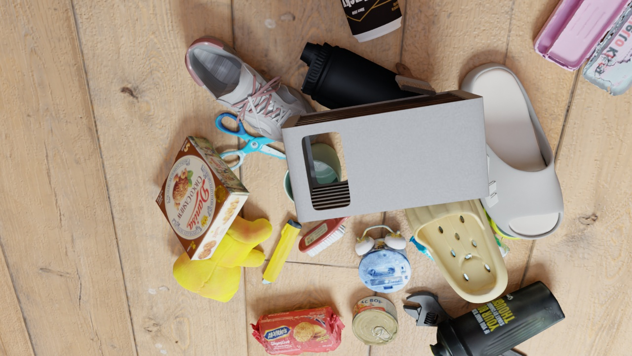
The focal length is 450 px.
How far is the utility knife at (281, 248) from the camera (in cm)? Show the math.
Opposite edges: (295, 221), (266, 284)
True size across the line of sight ≈ 12.7 cm
Apparent size = √((295 − 266)² + (284 − 221)²) = 69 px
Depth = focal length × true size ÷ apparent size = 450 × 12.7 ÷ 69 = 82.8 cm
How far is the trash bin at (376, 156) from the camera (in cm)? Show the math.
Opposite edges: (288, 168), (485, 140)
True size across the line of sight ≈ 25.1 cm
Apparent size = √((485 − 288)² + (168 − 140)²) = 199 px
Depth = focal length × true size ÷ apparent size = 450 × 25.1 ÷ 199 = 56.8 cm
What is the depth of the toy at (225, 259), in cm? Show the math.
Opposite edges: (261, 218), (194, 293)
True size across the line of sight ≈ 17.8 cm
Apparent size = √((261 − 194)² + (293 − 218)²) = 101 px
Depth = focal length × true size ÷ apparent size = 450 × 17.8 ÷ 101 = 79.3 cm
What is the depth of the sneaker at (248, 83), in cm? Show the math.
Opposite edges: (195, 40), (310, 112)
True size across the line of sight ≈ 20.1 cm
Apparent size = √((310 − 195)² + (112 − 40)²) = 136 px
Depth = focal length × true size ÷ apparent size = 450 × 20.1 ÷ 136 = 66.5 cm
